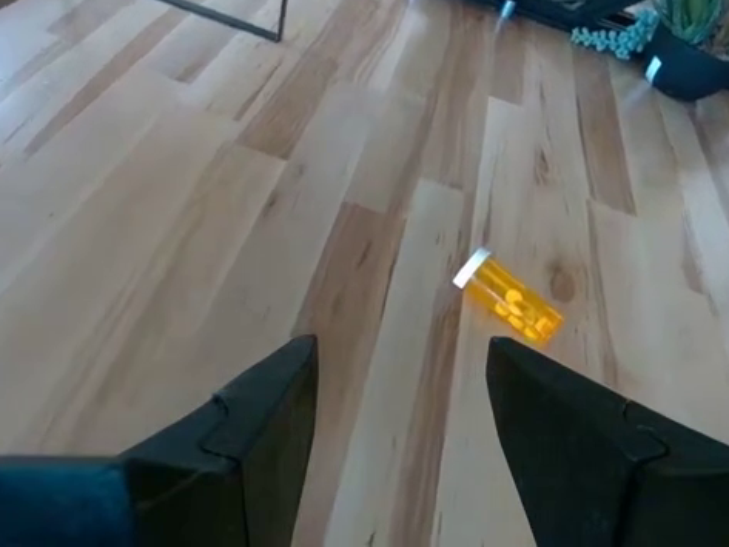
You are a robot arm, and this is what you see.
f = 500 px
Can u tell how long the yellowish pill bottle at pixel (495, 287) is 6.5 centimeters
